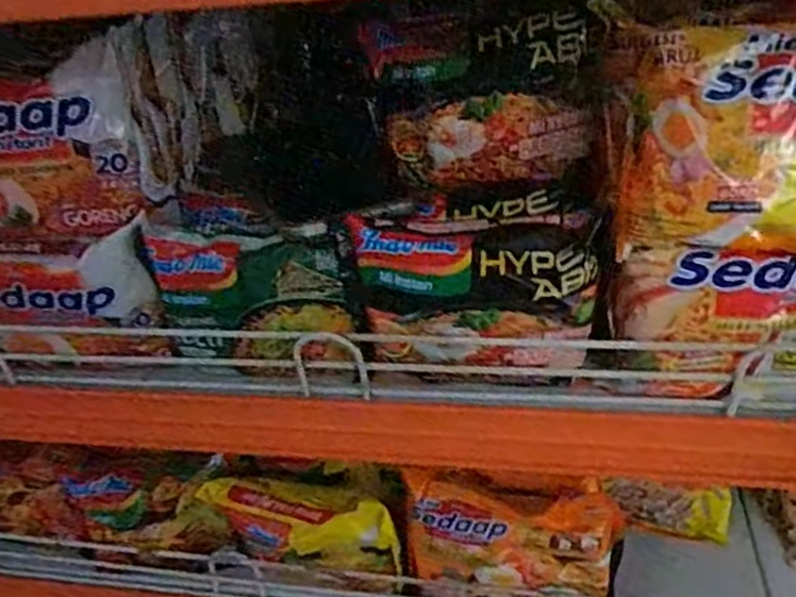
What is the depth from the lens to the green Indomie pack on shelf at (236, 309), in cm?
39.7
